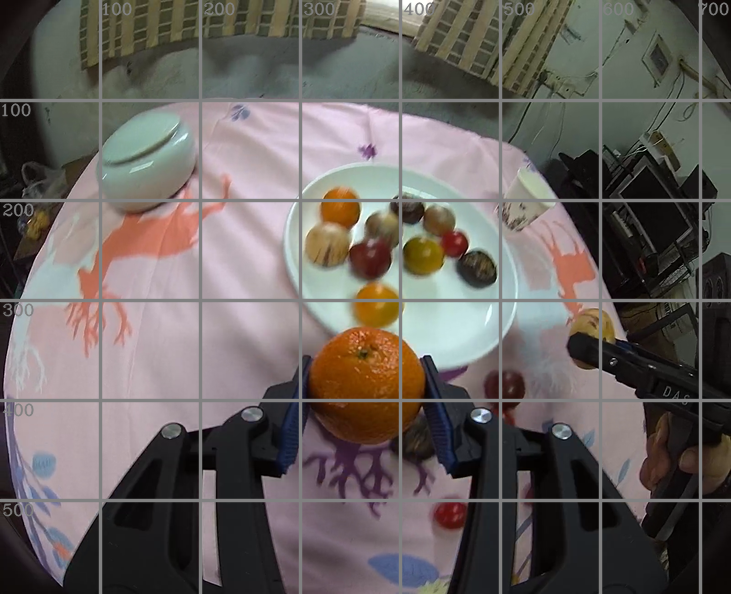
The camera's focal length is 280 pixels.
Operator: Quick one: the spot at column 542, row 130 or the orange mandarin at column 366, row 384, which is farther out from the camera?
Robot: The spot at column 542, row 130.
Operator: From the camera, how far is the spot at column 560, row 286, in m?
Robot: About 0.348 m.
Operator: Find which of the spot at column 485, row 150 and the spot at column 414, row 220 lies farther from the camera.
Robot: The spot at column 485, row 150.
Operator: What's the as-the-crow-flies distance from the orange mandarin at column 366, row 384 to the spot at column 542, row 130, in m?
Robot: About 1.378 m.
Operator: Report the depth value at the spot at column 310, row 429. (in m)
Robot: About 0.199 m.
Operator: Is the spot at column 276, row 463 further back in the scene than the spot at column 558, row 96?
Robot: No.
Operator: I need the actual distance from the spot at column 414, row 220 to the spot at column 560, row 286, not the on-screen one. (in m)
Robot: About 0.248 m.
